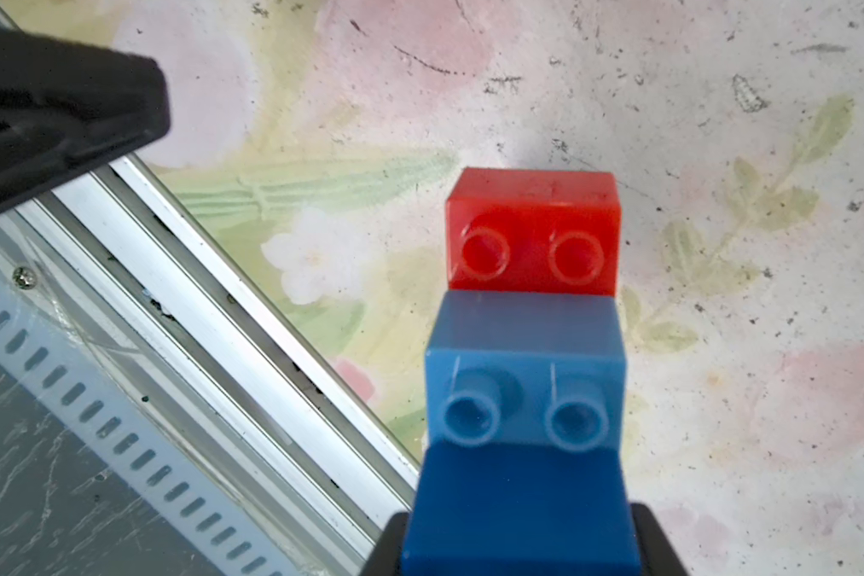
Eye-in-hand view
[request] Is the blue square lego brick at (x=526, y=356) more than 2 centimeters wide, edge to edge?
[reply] Yep
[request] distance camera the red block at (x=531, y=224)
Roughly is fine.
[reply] 10 centimeters
